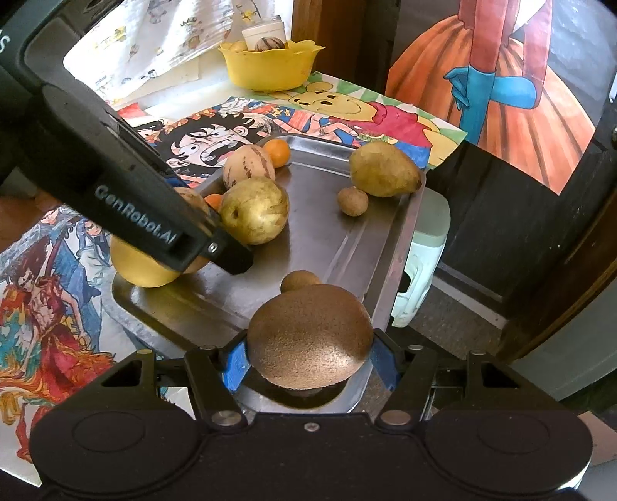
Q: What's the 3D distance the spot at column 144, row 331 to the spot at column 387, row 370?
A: ~149 millimetres.
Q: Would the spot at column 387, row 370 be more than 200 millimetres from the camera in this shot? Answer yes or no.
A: No.
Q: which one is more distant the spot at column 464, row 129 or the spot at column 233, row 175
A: The spot at column 464, row 129.
